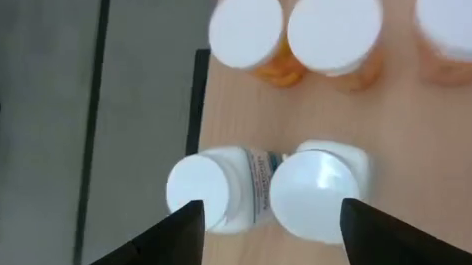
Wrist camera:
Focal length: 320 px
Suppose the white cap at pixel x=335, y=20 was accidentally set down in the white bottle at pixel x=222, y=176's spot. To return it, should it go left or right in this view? Right.
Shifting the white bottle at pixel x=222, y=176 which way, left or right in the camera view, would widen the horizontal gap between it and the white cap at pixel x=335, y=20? Left.
